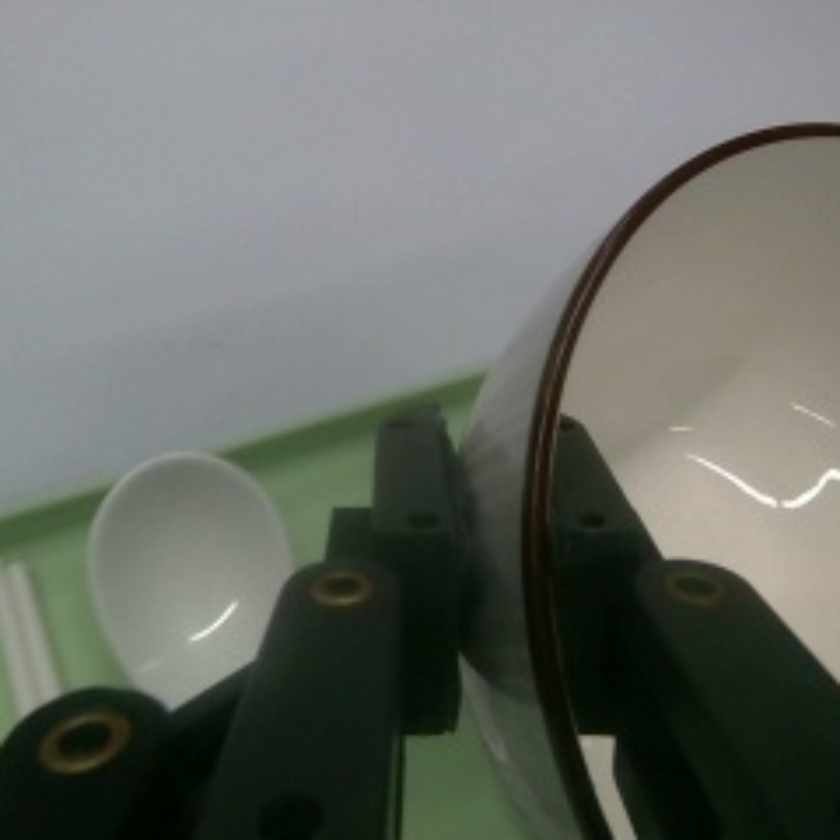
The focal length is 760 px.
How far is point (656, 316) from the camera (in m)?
0.126
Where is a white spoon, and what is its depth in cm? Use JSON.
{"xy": [176, 568], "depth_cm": 17.5}
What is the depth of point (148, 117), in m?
0.259
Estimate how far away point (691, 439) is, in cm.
14.3
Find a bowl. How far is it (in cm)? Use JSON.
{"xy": [817, 474], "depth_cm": 13.9}
